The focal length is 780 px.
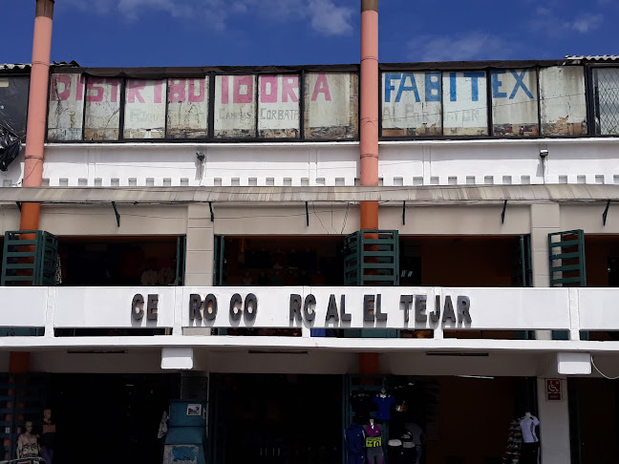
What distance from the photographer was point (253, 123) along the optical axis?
745 inches

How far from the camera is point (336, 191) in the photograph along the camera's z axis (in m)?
17.0

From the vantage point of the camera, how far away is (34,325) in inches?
627

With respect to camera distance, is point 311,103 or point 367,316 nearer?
point 367,316

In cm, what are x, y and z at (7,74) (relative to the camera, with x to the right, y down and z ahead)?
(-749, -389, 1942)

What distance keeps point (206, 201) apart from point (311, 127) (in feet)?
10.9

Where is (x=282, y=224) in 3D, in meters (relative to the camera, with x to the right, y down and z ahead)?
(-0.63, -0.17, 18.11)

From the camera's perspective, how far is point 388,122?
61.3 feet

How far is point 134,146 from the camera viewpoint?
1895cm

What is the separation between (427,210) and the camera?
1800 cm

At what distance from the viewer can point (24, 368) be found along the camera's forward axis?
17.8m

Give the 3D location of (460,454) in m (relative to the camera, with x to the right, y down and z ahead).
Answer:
(4.06, 5.98, 21.02)

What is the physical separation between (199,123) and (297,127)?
2.40 meters

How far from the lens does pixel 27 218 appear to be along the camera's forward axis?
18219 millimetres

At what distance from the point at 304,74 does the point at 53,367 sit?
902 centimetres

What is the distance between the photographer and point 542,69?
61.5 feet

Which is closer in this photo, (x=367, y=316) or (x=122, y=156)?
(x=367, y=316)

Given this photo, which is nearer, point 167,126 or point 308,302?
point 308,302

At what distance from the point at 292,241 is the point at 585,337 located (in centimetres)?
778

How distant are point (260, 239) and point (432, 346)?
6256 millimetres

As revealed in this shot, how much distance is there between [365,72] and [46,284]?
348 inches
